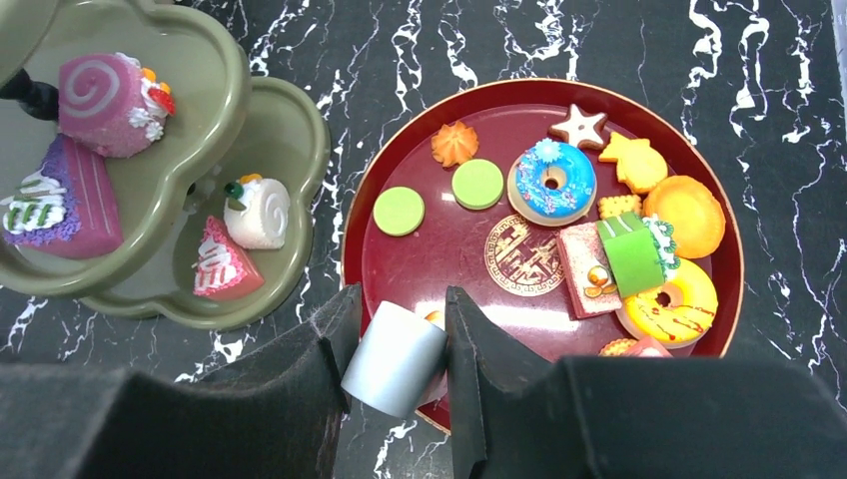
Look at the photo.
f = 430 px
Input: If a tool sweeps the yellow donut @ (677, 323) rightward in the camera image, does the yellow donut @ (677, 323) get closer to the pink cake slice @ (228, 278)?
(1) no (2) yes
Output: 1
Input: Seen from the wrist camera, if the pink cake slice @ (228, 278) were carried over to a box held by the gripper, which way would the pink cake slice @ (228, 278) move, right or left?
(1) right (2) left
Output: 1
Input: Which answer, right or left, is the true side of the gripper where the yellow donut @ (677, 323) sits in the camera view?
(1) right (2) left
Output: 1
